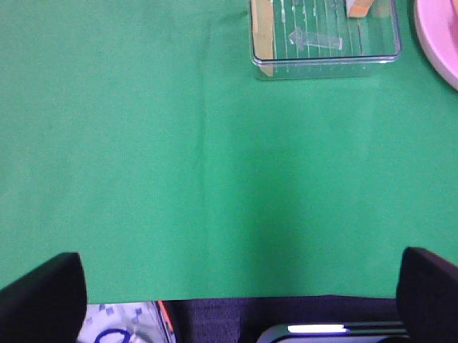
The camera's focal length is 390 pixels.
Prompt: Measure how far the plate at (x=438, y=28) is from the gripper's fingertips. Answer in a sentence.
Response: The plate at (x=438, y=28) sits 388 mm from the gripper's fingertips.

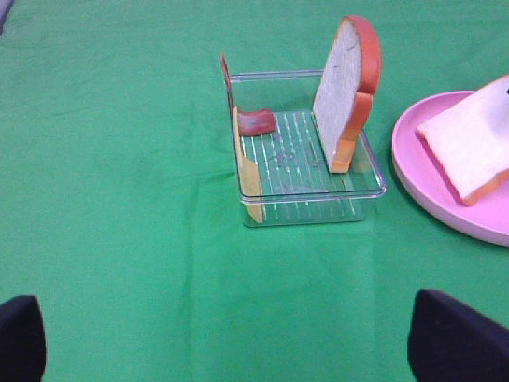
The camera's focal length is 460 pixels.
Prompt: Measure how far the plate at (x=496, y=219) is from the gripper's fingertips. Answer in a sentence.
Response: The plate at (x=496, y=219) sits 411 mm from the gripper's fingertips.

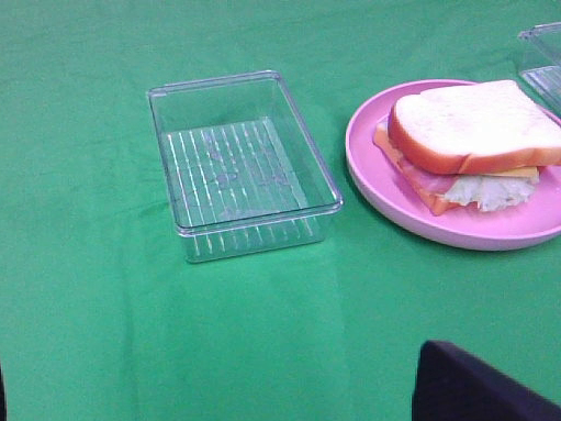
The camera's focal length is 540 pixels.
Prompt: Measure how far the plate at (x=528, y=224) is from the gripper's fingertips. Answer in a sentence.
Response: The plate at (x=528, y=224) sits 425 mm from the gripper's fingertips.

